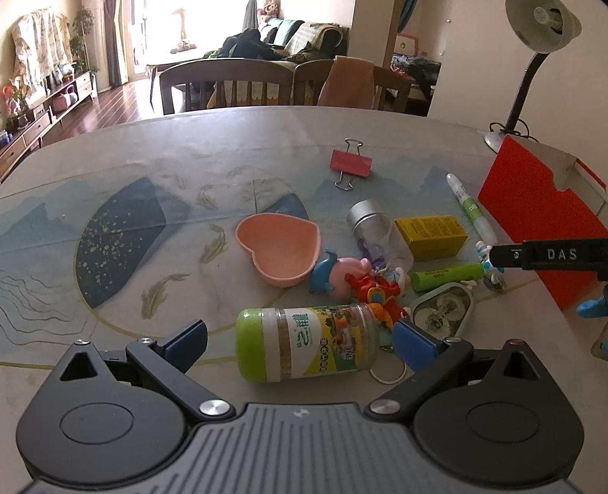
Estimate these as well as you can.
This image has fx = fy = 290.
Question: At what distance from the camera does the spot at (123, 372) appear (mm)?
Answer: 77

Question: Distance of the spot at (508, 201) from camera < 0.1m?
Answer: nope

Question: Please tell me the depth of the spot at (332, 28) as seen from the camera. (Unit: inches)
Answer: 59.8

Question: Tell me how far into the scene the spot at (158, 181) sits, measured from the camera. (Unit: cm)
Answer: 30.7

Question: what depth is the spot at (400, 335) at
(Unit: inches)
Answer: 4.6

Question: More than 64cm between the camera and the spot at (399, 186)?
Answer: nope

